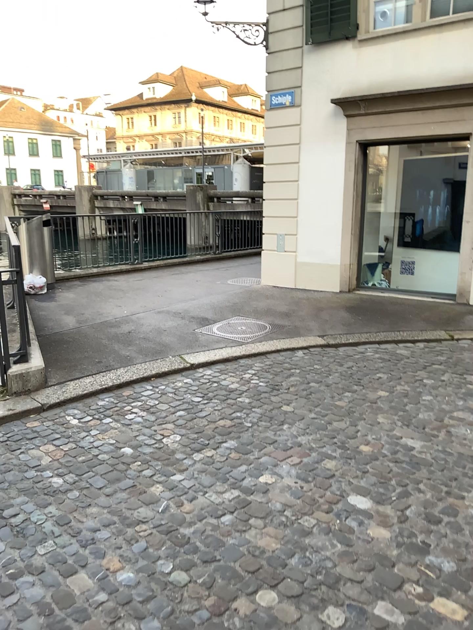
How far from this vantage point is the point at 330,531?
8.00ft

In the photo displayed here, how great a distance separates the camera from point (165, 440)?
3.50m

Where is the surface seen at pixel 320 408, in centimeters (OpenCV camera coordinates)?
(61, 71, 388)

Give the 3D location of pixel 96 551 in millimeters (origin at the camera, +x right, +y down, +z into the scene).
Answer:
(-644, 1085, 2393)

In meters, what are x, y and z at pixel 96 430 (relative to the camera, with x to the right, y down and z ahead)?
(-0.99, 0.83, 3.69)

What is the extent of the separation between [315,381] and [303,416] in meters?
0.72

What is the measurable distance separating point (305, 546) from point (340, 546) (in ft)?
0.50

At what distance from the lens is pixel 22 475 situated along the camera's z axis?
311cm

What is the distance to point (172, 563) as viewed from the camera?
7.51 feet

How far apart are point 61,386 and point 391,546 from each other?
312 cm

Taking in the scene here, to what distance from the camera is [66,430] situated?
3.71 m

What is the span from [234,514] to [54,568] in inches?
33.7

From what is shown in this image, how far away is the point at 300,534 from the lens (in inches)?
95.9

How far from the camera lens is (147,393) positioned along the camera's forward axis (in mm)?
4363

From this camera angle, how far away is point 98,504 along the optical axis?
277cm

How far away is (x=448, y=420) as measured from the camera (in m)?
3.56
